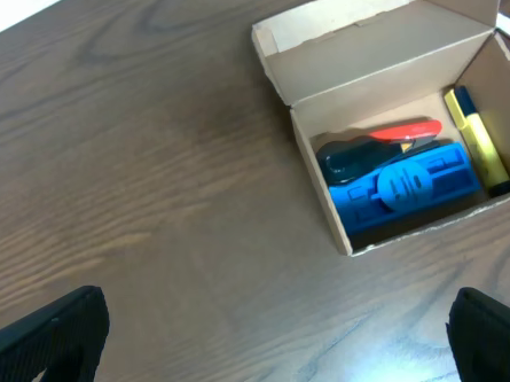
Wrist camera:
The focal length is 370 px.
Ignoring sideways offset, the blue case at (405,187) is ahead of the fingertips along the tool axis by 25.5 cm.
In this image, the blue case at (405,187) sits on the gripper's right.
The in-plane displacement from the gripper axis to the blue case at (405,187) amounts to 12.9 cm to the right and 10.0 cm down.
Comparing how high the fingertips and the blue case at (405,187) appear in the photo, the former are lower.
